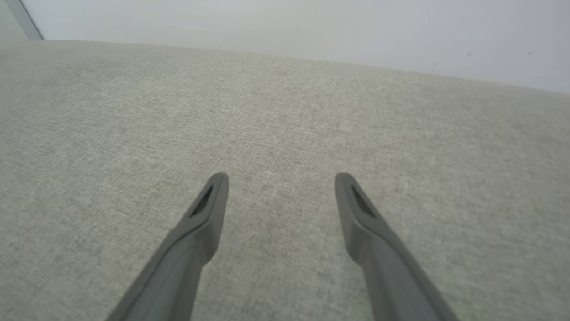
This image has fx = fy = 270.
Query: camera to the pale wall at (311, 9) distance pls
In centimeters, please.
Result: The depth is 40.2 centimeters.
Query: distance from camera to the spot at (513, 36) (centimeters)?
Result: About 33.6 centimeters.
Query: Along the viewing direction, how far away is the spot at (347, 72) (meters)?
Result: The spot at (347, 72) sits about 0.255 meters away.
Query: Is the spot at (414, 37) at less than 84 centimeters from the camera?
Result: yes
